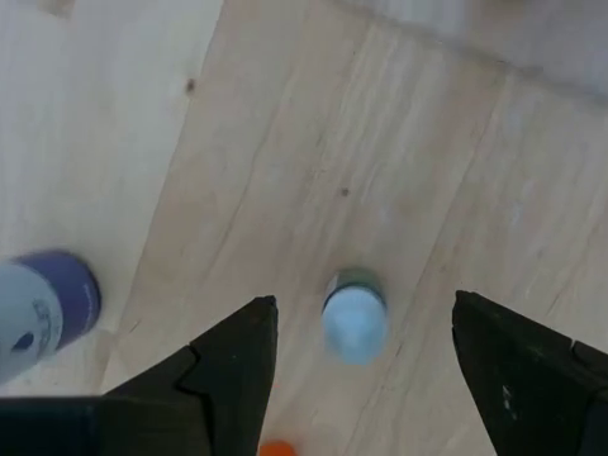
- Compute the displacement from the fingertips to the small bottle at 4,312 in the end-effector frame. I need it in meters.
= left: 0.095, down: 0.001 and back: 0.003
